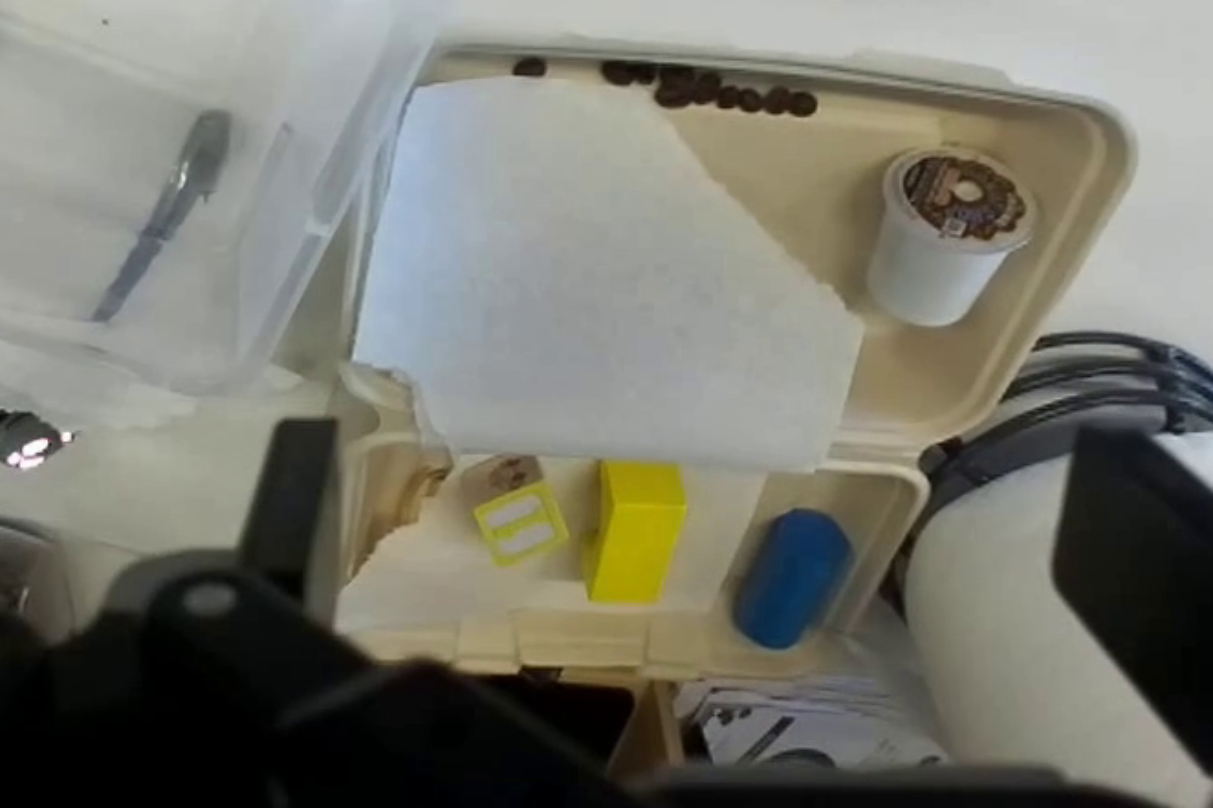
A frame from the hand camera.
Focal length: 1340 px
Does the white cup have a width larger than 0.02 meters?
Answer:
Yes
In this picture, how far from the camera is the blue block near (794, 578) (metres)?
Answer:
Approximately 0.557 meters
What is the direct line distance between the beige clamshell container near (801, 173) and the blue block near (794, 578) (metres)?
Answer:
Approximately 0.184 meters
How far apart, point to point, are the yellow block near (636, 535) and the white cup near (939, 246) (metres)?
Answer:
Approximately 0.163 meters
